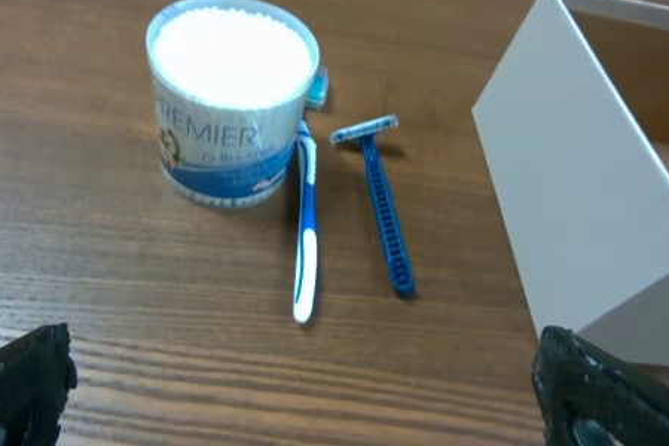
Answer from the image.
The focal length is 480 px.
### After spinning the image half a turn, is the round cotton-swab jar on the right-hand side?
Yes.

### Scanning this image right to left, as in Arabic, would you reach the round cotton-swab jar before or after the centre?
After.

